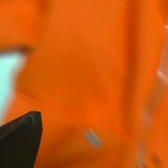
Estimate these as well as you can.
**Estimate, in the real 3D scene, the distance from the surface at (122, 28) to the surface at (11, 105). Answer in centimetres. Roughly is fine. Return JSON.**
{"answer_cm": 17}

**Estimate, in the real 3D scene, the distance from the surface at (82, 28) to the surface at (92, 140). Answer in centimetres. Roughly is fine. Return JSON.**
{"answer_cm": 15}

**Estimate, in the real 3D scene, the distance from the surface at (11, 28) to the surface at (2, 43). Answer in centimetres. Roughly is fine. Return JSON.**
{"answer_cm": 2}

